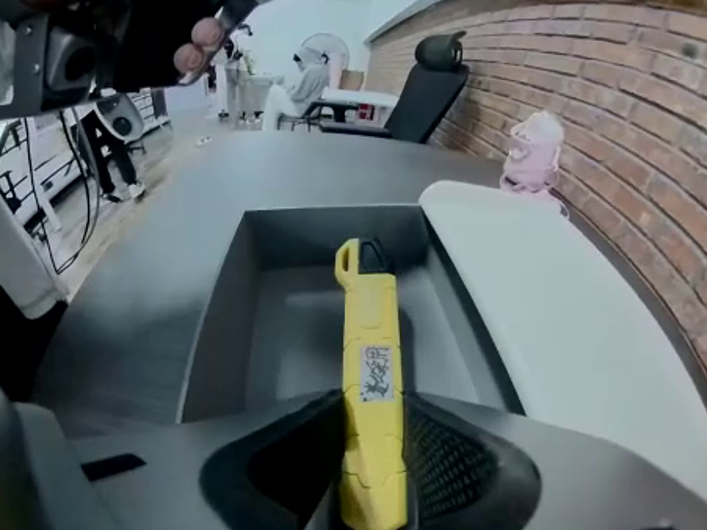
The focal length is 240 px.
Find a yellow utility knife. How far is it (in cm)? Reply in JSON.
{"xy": [369, 344], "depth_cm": 10.9}
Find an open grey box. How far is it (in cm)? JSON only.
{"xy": [218, 328], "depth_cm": 10.1}
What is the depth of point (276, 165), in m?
0.34
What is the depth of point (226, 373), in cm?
10.1
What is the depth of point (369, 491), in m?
0.09
